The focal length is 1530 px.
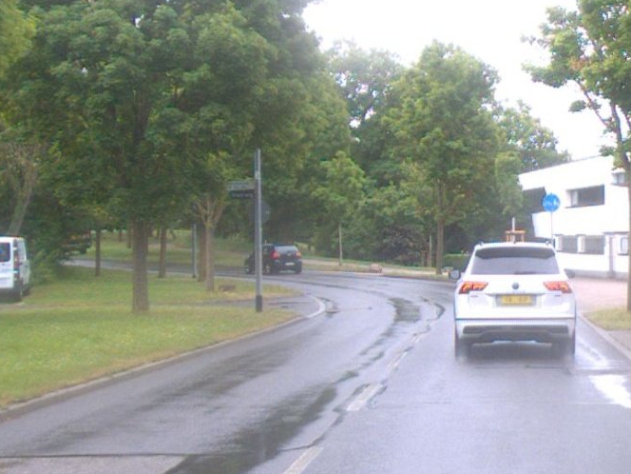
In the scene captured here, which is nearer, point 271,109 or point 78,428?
point 78,428

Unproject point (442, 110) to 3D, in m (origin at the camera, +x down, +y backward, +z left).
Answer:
(-5.14, -65.37, -5.37)

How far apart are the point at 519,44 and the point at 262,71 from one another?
218 inches

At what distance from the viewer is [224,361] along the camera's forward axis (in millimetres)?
24657

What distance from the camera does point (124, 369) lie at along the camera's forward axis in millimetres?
20760

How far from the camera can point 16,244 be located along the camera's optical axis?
171 feet

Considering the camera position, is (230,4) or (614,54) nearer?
(614,54)

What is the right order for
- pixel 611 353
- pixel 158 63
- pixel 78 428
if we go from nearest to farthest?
1. pixel 78 428
2. pixel 611 353
3. pixel 158 63

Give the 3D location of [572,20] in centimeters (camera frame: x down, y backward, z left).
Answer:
(-457, -3360, -566)

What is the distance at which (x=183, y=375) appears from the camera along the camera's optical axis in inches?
836

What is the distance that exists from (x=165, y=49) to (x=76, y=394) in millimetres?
16131

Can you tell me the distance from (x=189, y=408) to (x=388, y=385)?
335cm

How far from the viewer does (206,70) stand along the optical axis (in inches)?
1289

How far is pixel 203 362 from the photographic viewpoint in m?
24.4

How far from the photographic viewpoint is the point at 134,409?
1635 cm

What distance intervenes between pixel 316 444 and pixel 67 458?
2000mm

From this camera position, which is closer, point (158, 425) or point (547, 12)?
point (158, 425)

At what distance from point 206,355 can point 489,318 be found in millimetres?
5291

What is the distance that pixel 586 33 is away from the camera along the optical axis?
32.0 m

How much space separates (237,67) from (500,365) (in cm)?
1317

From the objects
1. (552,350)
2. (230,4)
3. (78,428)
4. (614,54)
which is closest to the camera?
(78,428)

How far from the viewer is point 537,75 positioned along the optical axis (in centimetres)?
3381

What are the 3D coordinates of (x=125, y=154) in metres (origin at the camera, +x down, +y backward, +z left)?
(-1.66, -33.39, 3.95)
